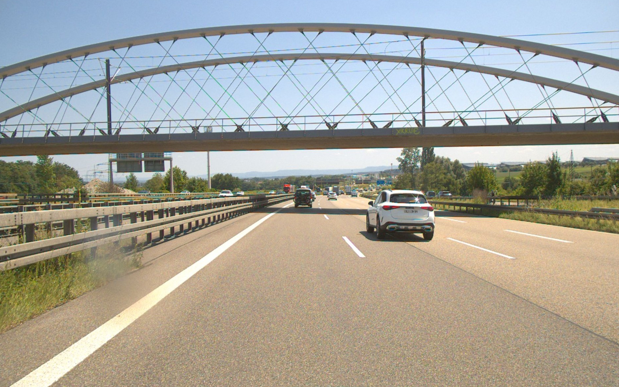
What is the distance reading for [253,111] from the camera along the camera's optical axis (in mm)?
43169

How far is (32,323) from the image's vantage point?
611cm

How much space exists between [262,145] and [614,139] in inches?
1173

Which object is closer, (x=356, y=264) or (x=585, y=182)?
(x=356, y=264)

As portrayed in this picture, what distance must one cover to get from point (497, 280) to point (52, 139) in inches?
1754

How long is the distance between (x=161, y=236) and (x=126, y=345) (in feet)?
37.8

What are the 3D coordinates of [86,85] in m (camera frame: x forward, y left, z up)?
(55.95, 23.42, 10.80)

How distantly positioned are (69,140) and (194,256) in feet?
124

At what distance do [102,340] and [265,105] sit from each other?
38.3 meters

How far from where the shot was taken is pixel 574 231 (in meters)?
22.5

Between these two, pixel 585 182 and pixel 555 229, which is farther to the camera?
pixel 585 182

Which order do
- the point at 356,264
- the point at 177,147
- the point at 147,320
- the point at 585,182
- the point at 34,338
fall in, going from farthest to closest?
the point at 585,182 > the point at 177,147 > the point at 356,264 > the point at 147,320 > the point at 34,338

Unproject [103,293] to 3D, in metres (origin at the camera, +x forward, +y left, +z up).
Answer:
(7.98, 3.08, -1.42)

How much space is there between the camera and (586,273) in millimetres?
10476

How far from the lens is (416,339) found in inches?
222

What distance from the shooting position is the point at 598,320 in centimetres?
655

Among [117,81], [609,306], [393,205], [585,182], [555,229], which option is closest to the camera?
[609,306]

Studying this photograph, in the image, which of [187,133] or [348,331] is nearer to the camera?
[348,331]

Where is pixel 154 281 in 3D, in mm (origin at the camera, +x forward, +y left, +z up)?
(8916, 2596, -1406)

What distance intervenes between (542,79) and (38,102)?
167 ft

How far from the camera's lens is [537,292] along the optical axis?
8.38 metres

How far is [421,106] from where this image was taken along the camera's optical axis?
4537 cm

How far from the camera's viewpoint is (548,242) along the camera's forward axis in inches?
677
